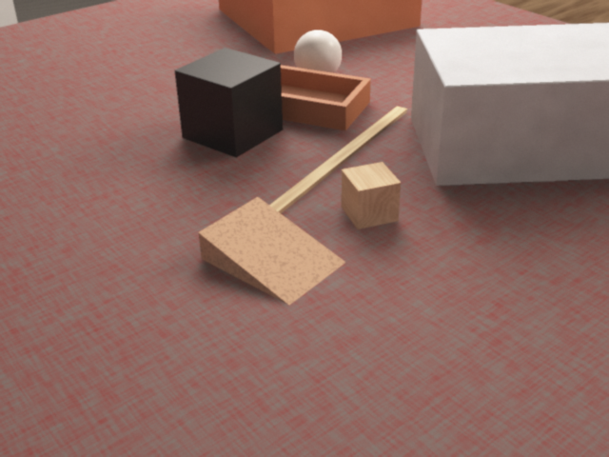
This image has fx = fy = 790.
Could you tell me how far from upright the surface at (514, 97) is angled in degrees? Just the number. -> 0
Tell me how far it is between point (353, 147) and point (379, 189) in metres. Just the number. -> 0.106
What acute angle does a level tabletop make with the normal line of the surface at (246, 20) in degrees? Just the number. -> 0
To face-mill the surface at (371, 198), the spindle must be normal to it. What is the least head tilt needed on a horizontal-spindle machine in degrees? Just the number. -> 0
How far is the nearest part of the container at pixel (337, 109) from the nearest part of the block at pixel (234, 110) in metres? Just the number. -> 0.005
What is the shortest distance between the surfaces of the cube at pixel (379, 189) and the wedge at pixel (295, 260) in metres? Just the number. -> 0.033
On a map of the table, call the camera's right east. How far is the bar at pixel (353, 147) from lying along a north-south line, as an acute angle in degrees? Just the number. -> 34
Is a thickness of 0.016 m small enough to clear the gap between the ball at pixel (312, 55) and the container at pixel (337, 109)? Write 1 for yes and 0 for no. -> 0
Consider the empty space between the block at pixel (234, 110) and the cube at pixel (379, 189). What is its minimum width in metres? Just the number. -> 0.104
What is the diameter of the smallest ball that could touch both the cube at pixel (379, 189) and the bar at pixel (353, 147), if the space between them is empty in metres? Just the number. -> 0.030
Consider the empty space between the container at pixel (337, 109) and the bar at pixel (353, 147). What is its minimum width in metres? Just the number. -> 0.016
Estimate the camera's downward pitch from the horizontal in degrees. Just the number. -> 34
